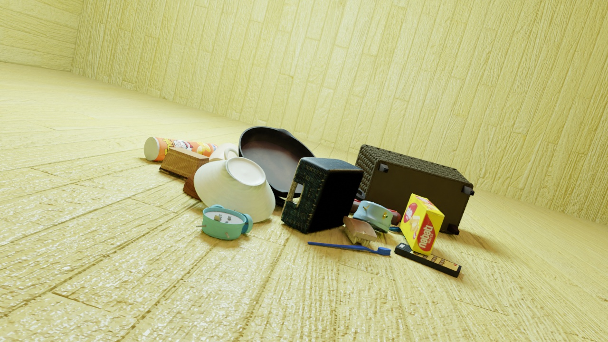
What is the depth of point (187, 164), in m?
1.022
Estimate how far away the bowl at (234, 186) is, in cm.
87.8
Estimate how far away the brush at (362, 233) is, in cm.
92.8
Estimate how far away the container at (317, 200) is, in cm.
94.3
